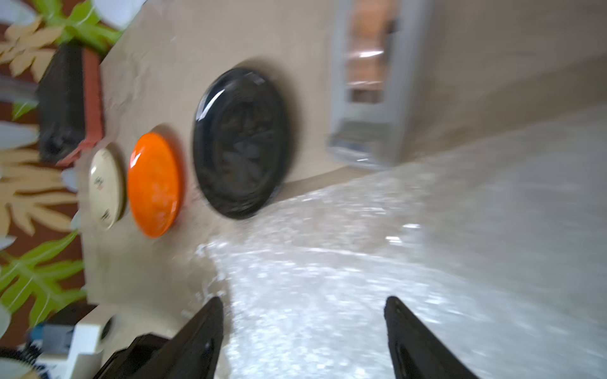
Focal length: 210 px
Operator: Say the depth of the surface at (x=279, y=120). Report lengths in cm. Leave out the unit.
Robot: 19.8
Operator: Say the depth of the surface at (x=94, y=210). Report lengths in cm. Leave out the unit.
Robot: 47.7
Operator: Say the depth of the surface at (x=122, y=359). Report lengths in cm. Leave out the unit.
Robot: 24.3
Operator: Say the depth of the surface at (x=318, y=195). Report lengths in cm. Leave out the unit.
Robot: 19.8
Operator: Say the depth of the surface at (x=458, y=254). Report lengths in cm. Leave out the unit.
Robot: 14.5
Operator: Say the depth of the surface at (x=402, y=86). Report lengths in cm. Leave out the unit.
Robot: 12.6
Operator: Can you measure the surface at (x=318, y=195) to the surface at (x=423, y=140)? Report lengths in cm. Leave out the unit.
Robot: 9.3
